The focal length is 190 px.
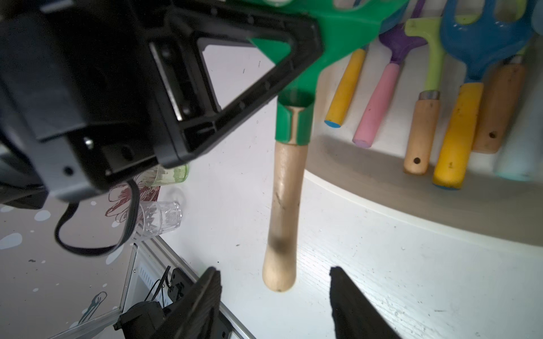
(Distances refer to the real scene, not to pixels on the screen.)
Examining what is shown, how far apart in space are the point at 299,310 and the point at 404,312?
5.65 inches

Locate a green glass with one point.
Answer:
(173,174)

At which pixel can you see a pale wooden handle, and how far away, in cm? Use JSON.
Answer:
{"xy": [283, 204], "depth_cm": 10.4}

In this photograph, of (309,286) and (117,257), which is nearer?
(309,286)

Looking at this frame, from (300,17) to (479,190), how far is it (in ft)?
0.835

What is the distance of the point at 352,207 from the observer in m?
0.272

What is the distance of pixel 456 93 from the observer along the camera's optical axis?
8.60 inches

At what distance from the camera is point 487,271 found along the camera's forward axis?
200mm

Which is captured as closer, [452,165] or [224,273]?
[452,165]

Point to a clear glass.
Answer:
[159, 217]

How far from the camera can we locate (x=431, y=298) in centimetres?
22.1

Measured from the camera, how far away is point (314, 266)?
0.294 metres

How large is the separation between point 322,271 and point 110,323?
27.19 inches

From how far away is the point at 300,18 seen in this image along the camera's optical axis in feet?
0.281

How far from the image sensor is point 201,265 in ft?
1.399

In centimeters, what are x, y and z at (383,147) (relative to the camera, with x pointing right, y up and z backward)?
(14.9, 2.6, -25.3)

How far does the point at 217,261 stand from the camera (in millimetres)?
402

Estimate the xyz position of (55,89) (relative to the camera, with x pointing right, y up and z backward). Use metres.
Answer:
(-0.063, 0.021, -0.056)

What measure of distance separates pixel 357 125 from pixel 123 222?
64.5 cm

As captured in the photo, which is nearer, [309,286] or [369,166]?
[369,166]
